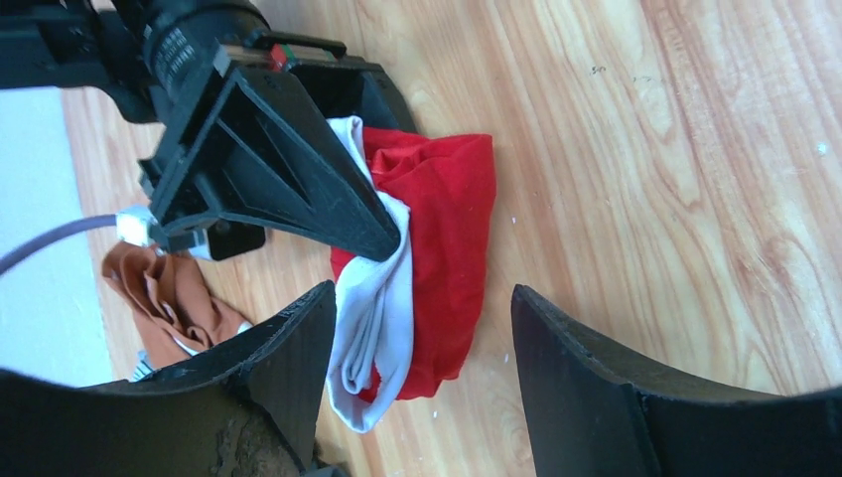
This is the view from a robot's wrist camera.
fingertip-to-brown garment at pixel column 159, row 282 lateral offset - left: 8 inches
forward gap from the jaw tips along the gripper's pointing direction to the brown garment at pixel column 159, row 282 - 4 inches
